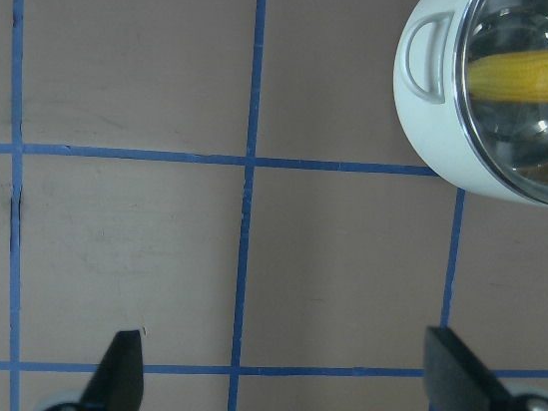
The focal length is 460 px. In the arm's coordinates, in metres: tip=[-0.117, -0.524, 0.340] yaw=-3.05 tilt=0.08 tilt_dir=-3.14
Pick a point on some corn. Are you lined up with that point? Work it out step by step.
Corn: pixel (518, 76)
Spot straight below the gripper: (231, 191)
Offset right in the picture ≈ 0.256 m
Offset up in the picture ≈ 0.113 m
Picture right, in the arm's axes = (cos(yaw), sin(yaw)) = (cos(-3.05), sin(-3.05)) = (-0.996, -0.091)
Picture up, in the arm's axes = (-sin(yaw), cos(yaw)) = (0.091, -0.996)
Move = offset right × picture right + offset up × picture up = 0.256 × (-0.996, -0.091) + 0.113 × (0.091, -0.996) = (-0.245, -0.136) m
Target = tip + move = (-0.117, -0.524) + (-0.245, -0.136) = (-0.362, -0.660) m
Length of the move = √((-0.245)² + (-0.136)²) = 0.280 m
Lined up (within 0.02 m)? 0.280 ≥ 0.02, so no
